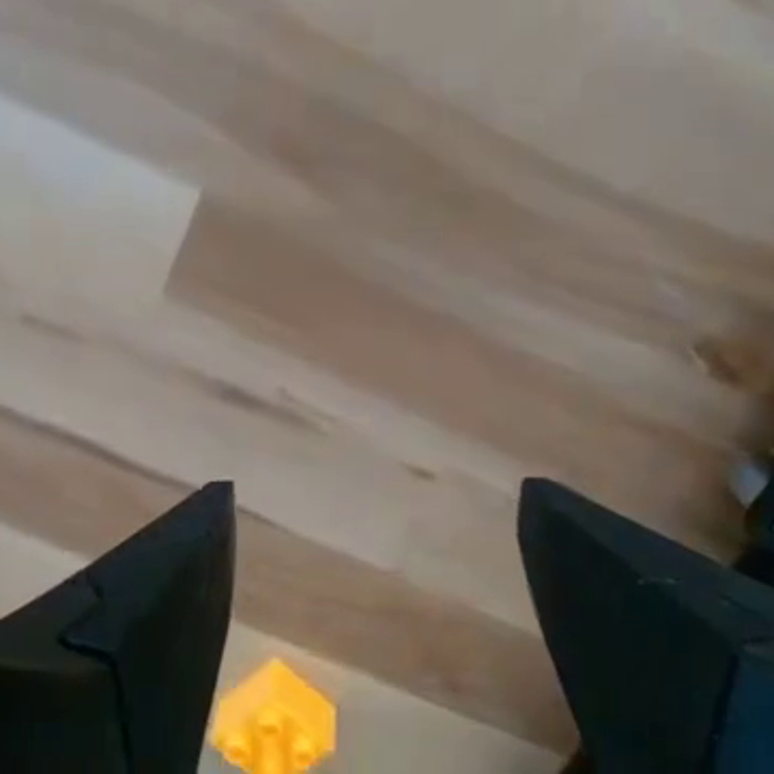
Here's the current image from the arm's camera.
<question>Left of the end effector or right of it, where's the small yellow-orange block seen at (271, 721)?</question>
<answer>Left</answer>
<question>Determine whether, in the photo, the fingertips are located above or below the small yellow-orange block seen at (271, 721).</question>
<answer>Above</answer>
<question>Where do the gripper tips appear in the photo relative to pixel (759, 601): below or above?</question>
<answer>Above</answer>
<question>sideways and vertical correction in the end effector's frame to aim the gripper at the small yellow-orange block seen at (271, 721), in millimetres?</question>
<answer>Left: 27 millimetres, down: 136 millimetres</answer>
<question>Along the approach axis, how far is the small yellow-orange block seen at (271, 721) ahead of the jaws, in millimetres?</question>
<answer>88 millimetres</answer>
